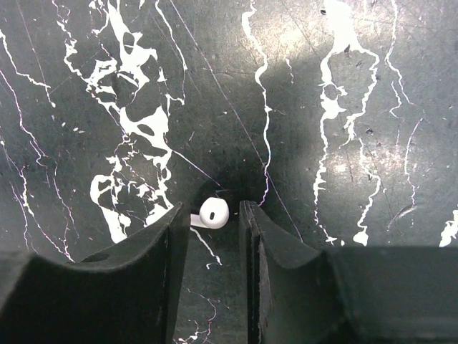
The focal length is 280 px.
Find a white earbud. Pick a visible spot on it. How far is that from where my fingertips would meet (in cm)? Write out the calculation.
Where the fingertips would meet: at (214, 206), depth: about 14.9 cm
White earbud: at (213, 214), depth: about 14.6 cm
Forward = object depth - fingertip depth = 14.6 - 14.9 = -0.3 cm
Right of the fingertips: about 0.0 cm
Down from the fingertips: about 0.4 cm
Total distance = sqrt(forward^2 + right^2 + down^2) = sqrt((-0.3)^2 + 0.0^2 + 0.4^2) = 0.5 cm
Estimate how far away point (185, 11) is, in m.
0.128
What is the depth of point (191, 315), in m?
0.186
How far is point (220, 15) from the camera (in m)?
0.126
